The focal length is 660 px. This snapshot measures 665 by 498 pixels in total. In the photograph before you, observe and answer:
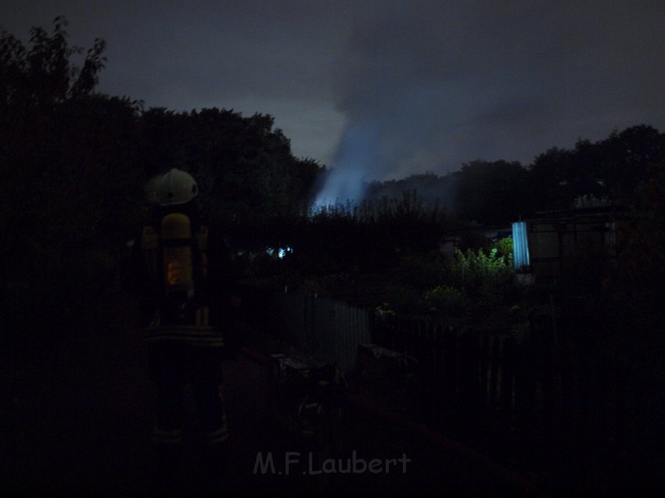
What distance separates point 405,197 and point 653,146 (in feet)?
139

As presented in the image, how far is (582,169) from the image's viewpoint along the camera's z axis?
58.1 metres

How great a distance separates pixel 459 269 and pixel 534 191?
136 ft

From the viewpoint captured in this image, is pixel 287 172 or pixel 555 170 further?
pixel 555 170

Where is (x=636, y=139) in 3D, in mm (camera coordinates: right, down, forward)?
(26352, -9496, 57531)

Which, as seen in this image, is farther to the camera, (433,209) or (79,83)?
(433,209)

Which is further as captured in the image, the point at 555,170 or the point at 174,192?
the point at 555,170

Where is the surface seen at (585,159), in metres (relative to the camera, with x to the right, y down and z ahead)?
(22.21, -7.83, 58.22)

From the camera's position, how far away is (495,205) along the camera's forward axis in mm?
52469

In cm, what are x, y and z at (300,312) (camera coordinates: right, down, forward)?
(-60, 117, 1221)

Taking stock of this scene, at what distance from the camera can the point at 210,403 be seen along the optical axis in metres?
4.67

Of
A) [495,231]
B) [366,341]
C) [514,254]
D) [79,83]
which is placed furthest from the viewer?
[495,231]

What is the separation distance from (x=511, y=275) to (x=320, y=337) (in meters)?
8.44

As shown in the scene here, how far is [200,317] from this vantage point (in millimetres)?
4719

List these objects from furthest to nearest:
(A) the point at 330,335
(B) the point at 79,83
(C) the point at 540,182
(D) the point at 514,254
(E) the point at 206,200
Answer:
(C) the point at 540,182
(E) the point at 206,200
(D) the point at 514,254
(B) the point at 79,83
(A) the point at 330,335

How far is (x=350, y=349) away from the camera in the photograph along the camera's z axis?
920cm

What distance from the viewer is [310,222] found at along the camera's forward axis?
2250cm

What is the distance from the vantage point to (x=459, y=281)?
53.3 ft

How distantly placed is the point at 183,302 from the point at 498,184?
2194 inches

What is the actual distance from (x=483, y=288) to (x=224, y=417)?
10699 millimetres

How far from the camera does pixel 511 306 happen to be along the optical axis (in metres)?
14.2

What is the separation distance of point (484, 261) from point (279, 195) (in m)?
26.5

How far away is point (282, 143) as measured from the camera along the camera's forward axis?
149ft
